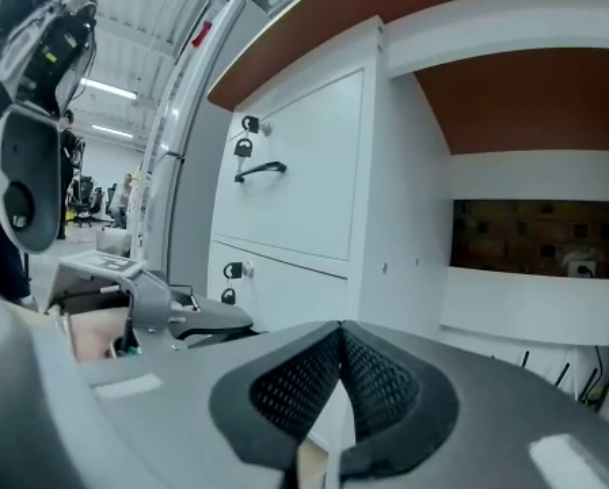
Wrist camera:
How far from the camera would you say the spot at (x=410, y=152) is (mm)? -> 188 mm
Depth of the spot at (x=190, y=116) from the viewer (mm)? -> 579 mm
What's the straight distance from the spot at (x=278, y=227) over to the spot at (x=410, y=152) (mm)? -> 164 mm
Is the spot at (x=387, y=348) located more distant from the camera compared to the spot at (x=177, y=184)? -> no
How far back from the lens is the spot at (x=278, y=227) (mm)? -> 215 mm
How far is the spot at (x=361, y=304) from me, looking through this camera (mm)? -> 144 mm
